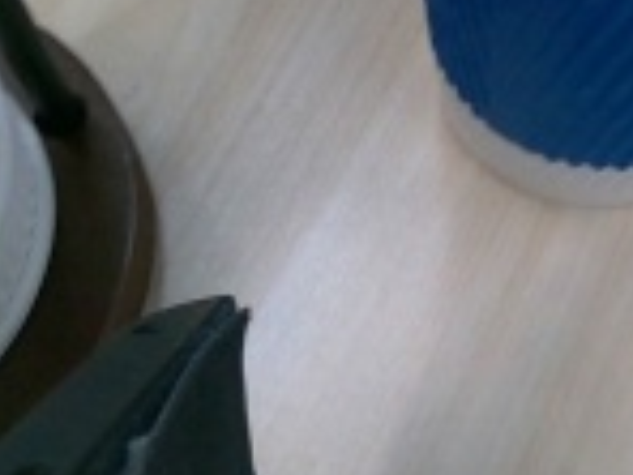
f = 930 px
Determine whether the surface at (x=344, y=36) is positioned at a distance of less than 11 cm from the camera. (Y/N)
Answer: N
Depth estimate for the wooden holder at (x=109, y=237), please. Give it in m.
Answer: about 0.157 m
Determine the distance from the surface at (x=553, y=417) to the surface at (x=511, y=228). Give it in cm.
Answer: about 3.6 cm
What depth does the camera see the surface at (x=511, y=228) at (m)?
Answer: about 0.164 m
